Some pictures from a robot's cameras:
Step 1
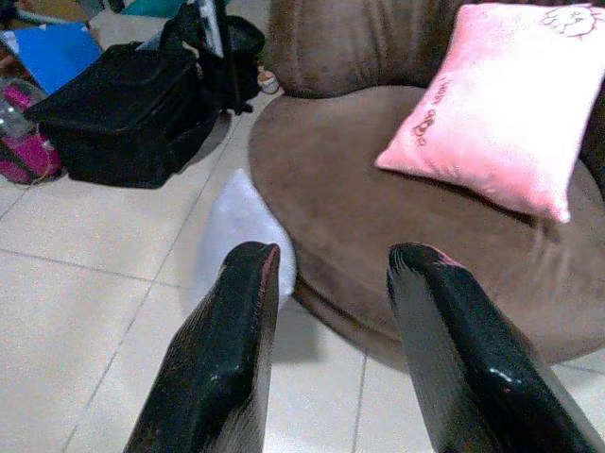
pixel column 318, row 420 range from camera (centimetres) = 76
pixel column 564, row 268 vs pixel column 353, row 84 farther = pixel column 353, row 84
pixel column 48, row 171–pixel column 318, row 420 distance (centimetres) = 107
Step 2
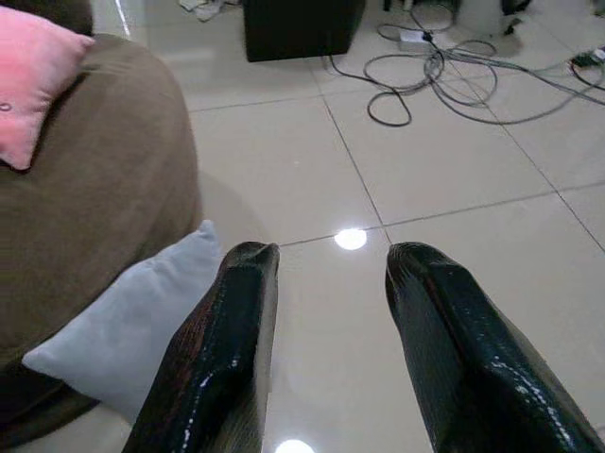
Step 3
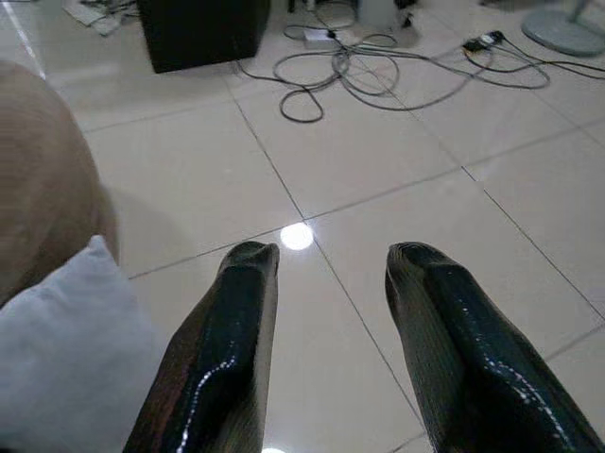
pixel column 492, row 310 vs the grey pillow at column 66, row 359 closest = pixel column 492, row 310
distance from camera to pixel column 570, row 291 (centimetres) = 93
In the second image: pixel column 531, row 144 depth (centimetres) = 117
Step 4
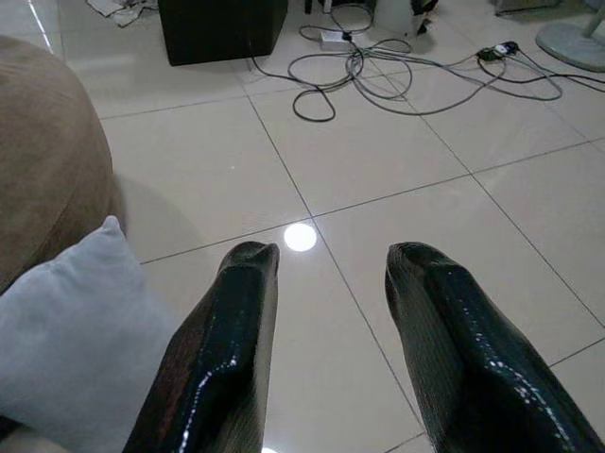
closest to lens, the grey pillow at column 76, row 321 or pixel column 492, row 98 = grey pillow at column 76, row 321
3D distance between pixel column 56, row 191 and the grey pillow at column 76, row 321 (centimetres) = 21
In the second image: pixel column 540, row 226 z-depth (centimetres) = 99
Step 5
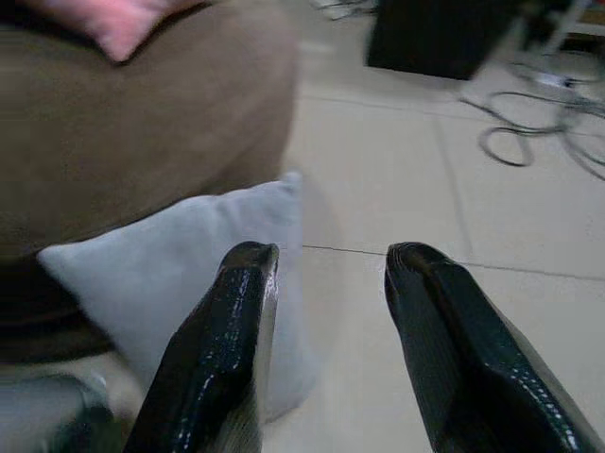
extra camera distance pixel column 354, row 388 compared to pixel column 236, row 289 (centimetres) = 58
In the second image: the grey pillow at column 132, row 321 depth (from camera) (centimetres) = 48
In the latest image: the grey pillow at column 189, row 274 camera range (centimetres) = 39
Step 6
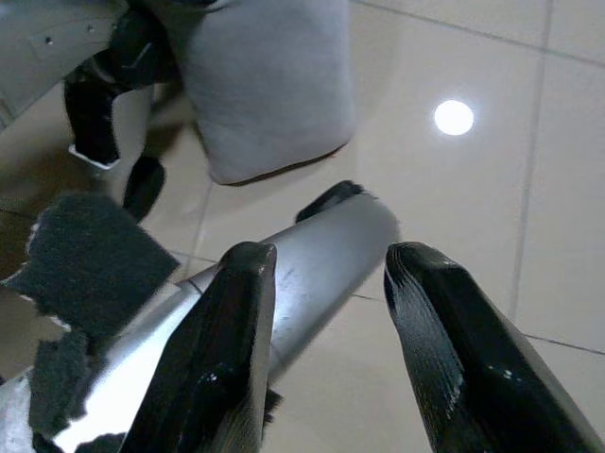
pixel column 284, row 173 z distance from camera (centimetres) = 67
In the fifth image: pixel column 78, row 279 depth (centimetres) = 36
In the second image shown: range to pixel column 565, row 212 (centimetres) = 102
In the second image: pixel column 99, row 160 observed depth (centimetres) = 56
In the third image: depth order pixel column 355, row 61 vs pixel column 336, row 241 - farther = pixel column 355, row 61
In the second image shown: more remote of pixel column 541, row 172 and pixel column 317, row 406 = pixel column 541, row 172
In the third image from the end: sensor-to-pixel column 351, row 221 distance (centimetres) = 101
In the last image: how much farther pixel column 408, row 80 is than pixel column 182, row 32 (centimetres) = 31
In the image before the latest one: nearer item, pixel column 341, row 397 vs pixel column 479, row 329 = pixel column 479, row 329
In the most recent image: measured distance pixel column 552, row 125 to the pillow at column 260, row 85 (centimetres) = 60
